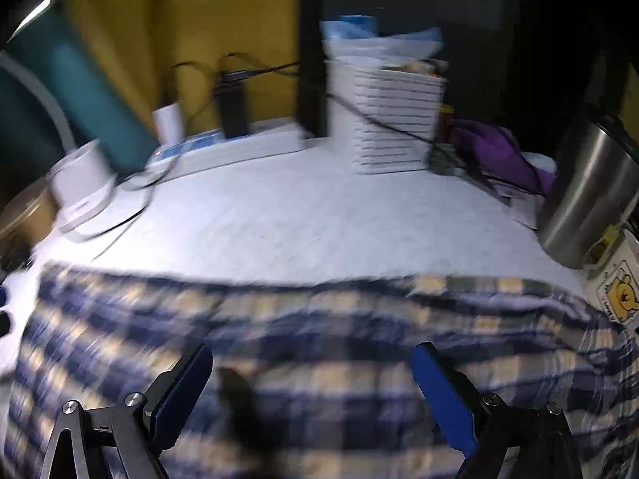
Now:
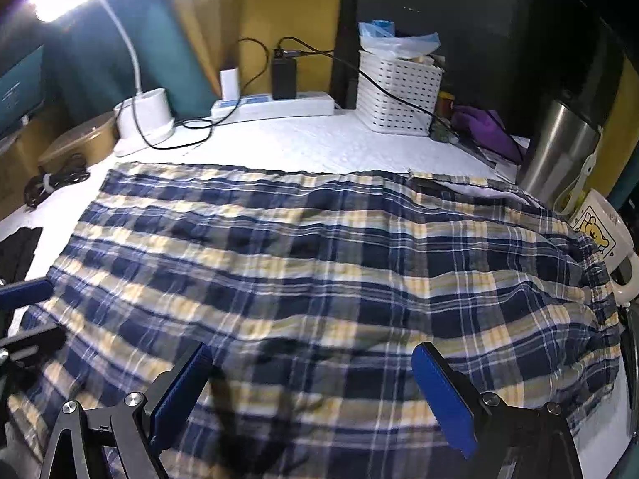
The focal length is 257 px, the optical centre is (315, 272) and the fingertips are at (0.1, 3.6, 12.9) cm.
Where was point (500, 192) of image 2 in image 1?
[538, 300]
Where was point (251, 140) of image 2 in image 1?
[204, 199]
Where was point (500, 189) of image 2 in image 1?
[539, 294]
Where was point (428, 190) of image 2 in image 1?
[437, 302]
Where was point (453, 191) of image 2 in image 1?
[473, 306]
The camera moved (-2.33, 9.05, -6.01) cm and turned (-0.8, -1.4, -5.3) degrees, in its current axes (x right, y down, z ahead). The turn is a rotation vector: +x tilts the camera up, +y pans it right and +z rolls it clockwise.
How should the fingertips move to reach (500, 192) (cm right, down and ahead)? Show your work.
In image 1: (538, 300)
Lens distortion: too large to triangulate
Depth by eye ≈ 15.9 cm
Right of the camera ≈ 14.9 cm
Down from the camera ≈ -6.4 cm
From the fingertips = (right, down, depth) - fingertips = (14.9, -6.4, 15.9) - (0.1, 3.6, 12.9) = (14.8, -10.0, 3.0) cm
Would the fingertips close on that exact spot? no
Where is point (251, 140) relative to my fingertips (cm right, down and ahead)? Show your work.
In image 1: (204, 199)
Lens distortion: too large to triangulate
Depth by eye ≈ 28.2 cm
Right of the camera ≈ -7.9 cm
Down from the camera ≈ -16.4 cm
From the fingertips = (right, down, depth) - fingertips = (-7.9, -16.4, 28.2) - (0.1, 3.6, 12.9) = (-8.0, -20.0, 15.3) cm
Would the fingertips close on that exact spot? no
